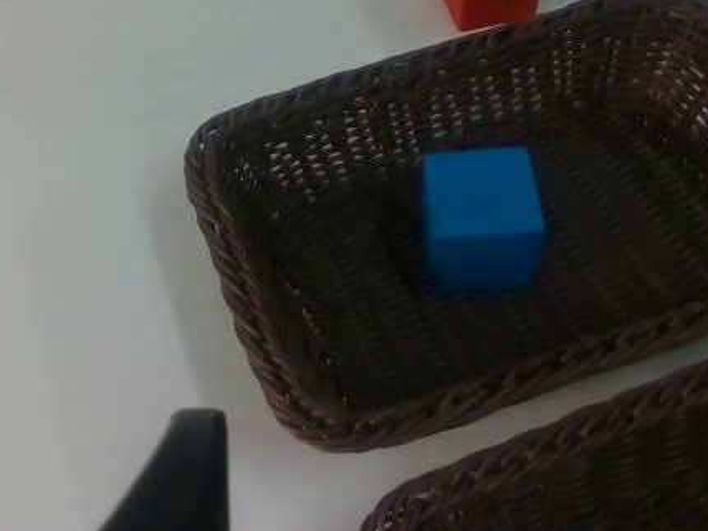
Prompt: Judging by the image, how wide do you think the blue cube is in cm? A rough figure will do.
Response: Approx. 5 centimetres

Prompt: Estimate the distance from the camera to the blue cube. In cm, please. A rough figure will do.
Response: Approx. 46 centimetres

